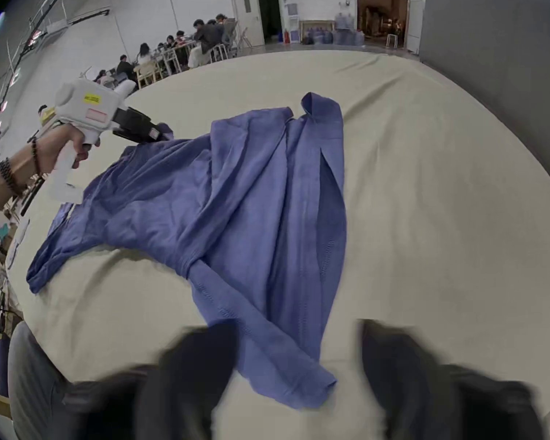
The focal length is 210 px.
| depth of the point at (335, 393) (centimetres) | 11.4 |
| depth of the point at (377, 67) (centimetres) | 57.0 |
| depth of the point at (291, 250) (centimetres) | 18.3 |
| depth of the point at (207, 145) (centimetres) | 29.7 |
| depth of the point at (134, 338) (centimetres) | 15.4 |
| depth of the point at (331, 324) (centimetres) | 14.5 |
